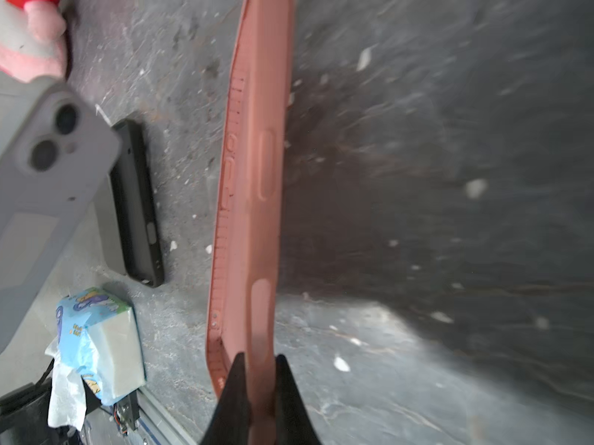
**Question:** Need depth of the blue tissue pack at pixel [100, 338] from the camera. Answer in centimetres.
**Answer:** 25.2

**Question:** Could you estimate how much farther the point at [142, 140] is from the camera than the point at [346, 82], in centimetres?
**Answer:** 10.0

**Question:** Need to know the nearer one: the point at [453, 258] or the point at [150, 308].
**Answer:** point at [453, 258]

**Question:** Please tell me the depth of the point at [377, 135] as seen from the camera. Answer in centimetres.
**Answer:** 10.7

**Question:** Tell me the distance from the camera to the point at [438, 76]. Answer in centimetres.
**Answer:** 9.4

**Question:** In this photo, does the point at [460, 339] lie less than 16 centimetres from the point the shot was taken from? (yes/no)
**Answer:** yes

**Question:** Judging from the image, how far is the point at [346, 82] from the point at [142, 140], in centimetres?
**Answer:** 19.0

